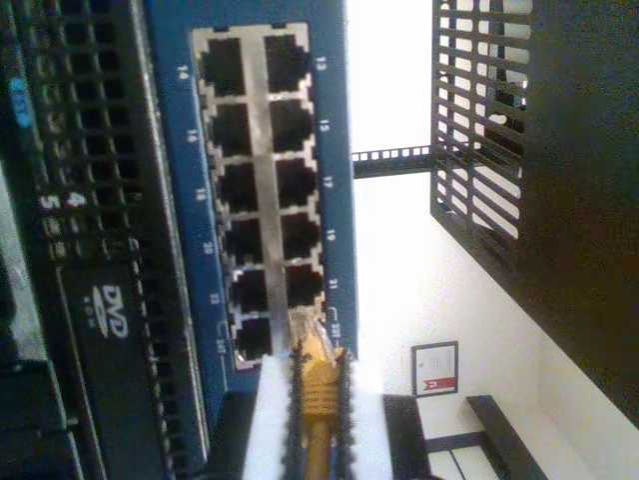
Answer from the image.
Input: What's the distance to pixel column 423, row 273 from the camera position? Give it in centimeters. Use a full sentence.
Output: The image puts pixel column 423, row 273 at a depth of 294.8 centimeters.
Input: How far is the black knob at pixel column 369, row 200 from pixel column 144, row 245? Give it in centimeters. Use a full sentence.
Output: This image doesn't seem to have a black knob in it.
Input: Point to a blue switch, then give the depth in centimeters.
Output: column 335, row 150, 14.7 centimeters
